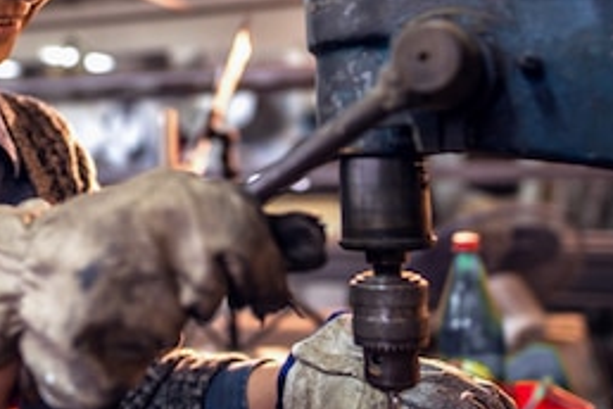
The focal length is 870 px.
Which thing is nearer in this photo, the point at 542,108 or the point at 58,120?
the point at 542,108

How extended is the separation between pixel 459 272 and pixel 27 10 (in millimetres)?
1246

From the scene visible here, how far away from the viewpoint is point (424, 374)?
1.08 metres

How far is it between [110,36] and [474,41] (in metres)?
12.9

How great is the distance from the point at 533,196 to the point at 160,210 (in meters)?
6.79

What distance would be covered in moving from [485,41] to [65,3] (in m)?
12.4

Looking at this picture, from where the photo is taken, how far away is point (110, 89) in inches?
117

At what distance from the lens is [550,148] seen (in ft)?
2.32

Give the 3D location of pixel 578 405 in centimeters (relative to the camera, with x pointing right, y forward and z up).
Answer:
(39, 139, -29)

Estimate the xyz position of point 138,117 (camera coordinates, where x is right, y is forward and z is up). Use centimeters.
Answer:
(-129, 660, 67)

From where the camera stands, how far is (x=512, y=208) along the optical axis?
3.13 metres

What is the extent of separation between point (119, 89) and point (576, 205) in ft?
15.1

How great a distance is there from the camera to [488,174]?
3.91 meters

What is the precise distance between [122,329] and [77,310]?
0.04 meters

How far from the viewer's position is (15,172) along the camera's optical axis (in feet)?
4.11

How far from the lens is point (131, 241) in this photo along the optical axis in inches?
24.7

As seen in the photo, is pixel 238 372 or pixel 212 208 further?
pixel 238 372

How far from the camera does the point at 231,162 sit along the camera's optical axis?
7.61 ft

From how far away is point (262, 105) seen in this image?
8364 mm

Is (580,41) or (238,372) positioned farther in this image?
(238,372)

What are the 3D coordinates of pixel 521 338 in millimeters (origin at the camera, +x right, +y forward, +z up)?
(563, 2537, -353)
